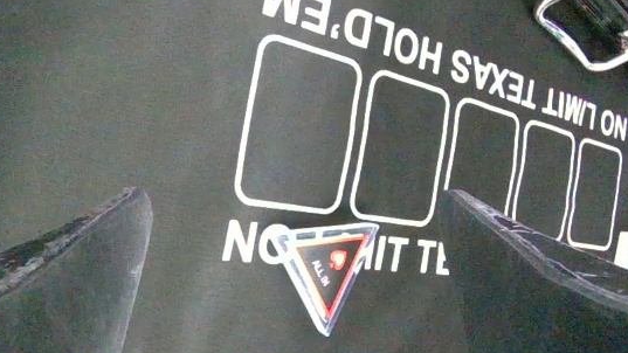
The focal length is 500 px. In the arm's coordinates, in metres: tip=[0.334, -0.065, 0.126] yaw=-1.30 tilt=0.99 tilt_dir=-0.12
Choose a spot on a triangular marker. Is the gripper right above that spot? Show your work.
Triangular marker: at (321, 250)
Spot straight below the gripper: (173, 175)
Error right in the picture ≈ 0.083 m
Error up in the picture ≈ -0.046 m
Picture right, in the arm's axes = (cos(yaw), sin(yaw)) = (cos(-1.30), sin(-1.30)) = (0.267, -0.964)
Picture up, in the arm's axes = (-sin(yaw), cos(yaw)) = (0.964, 0.267)
Move = error right × picture right + error up × picture up = 0.083 × (0.267, -0.964) + (-0.046) × (0.964, 0.267) = (-0.022, -0.092) m
New position = tip + move = (0.334, -0.065) + (-0.022, -0.092) = (0.312, -0.157) m
Length of the move = √((-0.022)² + (-0.092)²) = 0.095 m
Lined up (within 0.02 m)? 0.095 ≥ 0.02, so no
